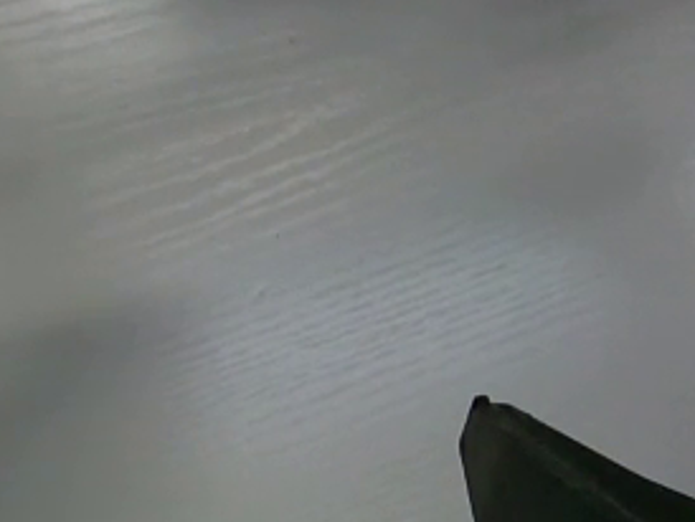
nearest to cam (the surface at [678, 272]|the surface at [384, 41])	surface at [384, 41]
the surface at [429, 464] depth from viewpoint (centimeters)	26.7
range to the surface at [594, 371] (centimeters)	28.3
